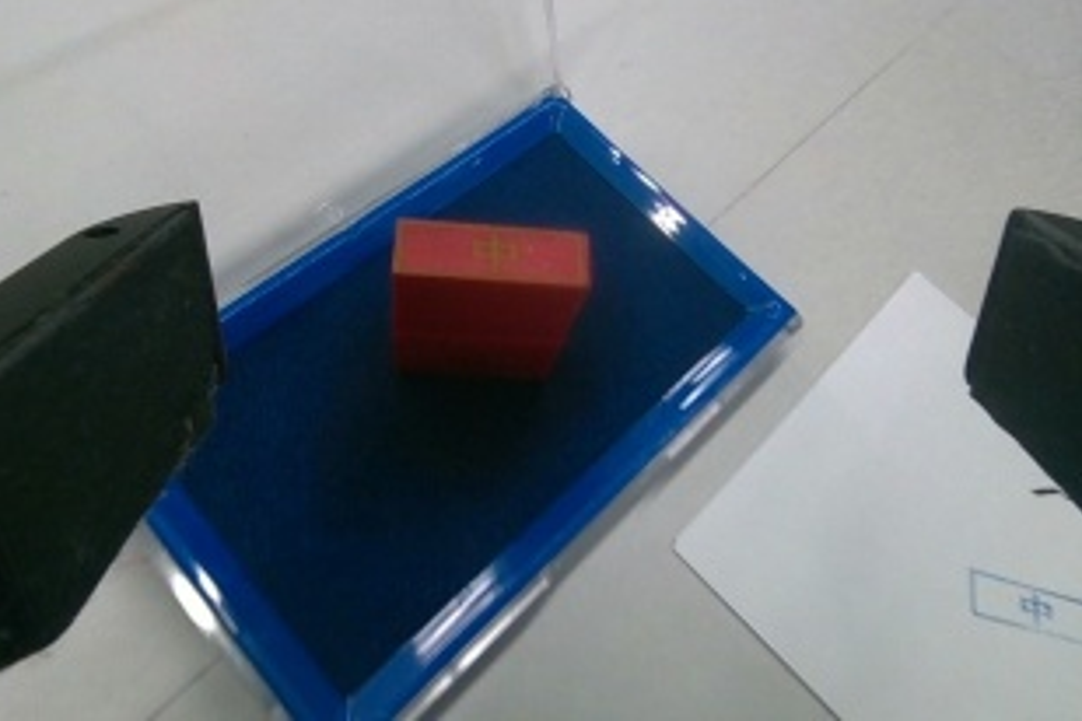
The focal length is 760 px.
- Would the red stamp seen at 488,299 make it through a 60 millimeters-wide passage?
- yes
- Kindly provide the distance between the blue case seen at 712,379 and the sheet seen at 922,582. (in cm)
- 6.6 centimeters
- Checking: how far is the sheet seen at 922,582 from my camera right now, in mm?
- 169 millimeters
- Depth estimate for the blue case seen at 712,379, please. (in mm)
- 168 millimeters
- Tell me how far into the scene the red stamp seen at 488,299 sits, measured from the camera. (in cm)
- 13.1 centimeters
